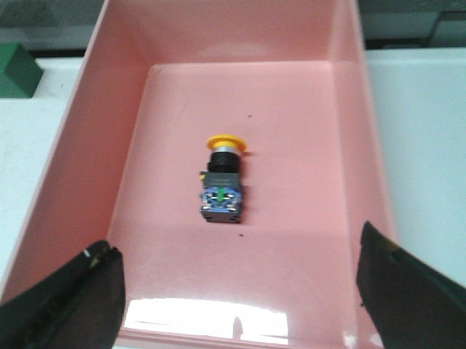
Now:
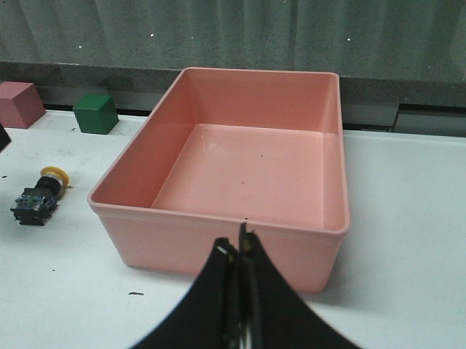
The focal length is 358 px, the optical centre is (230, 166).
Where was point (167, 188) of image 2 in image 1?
[126, 189]
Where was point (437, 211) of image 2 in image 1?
out of view
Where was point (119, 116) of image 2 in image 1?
[42, 63]
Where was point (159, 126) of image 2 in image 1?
[91, 114]
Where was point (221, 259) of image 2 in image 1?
on the gripper
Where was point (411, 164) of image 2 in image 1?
[454, 105]
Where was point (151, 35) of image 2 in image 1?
out of view
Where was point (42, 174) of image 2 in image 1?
out of view
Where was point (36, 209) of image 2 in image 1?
out of view
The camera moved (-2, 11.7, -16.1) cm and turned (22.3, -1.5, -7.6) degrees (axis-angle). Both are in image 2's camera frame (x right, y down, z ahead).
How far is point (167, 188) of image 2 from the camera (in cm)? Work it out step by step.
In image 1: (126, 189)
Lens distortion: small
Without the rotation = (126, 189) rotated by (-22.3, 1.5, 7.6) degrees = (114, 324)
Disparity in y = 324 - 188 = 136 px
Pixels from centre = 324 - 166 = 158 px
Depth = (focal length * move down - pixels from centre * move ahead) / disparity = (358 * 11.7 - 158 * (-16.1)) / 136 = (4188.6 - (-2543.8)) / 136 = 6732.4 / 136 = 49.5 cm
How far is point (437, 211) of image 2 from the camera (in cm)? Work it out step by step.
In image 1: out of view, so can't triangulate
Depth: about 44.9 cm
